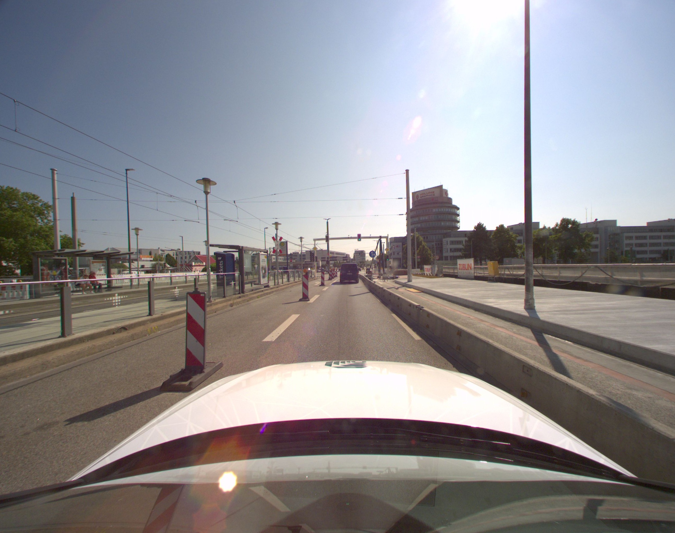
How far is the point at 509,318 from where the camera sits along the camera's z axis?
730 cm

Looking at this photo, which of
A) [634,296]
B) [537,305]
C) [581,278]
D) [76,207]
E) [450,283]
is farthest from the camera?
[76,207]

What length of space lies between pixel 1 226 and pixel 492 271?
250 feet

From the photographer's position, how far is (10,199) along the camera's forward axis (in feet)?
156

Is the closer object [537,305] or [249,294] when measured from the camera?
[537,305]

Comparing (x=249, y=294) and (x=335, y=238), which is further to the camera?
(x=335, y=238)

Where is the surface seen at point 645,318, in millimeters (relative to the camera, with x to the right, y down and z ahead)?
(6807, 1186, 5663)

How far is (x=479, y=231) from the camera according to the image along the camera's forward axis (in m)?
76.7

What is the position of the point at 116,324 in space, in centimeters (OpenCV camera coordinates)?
(-505, 131, 564)

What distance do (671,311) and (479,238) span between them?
261 feet

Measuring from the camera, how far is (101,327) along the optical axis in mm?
5407

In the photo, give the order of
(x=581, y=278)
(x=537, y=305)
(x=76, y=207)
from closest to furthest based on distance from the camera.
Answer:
(x=537, y=305)
(x=581, y=278)
(x=76, y=207)

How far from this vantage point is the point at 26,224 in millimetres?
47047

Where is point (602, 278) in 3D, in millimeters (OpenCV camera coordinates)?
(10922, 547, 10607)

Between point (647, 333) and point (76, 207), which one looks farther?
point (76, 207)

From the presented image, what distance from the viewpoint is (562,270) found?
12.6 m

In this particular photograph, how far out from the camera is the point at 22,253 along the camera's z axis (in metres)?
45.3

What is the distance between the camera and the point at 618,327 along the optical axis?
5.17 m

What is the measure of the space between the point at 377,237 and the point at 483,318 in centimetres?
3008

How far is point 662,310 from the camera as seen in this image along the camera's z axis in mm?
6432

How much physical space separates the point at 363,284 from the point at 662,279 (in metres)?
16.5

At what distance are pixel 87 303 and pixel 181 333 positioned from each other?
8.98m

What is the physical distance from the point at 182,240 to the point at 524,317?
191ft
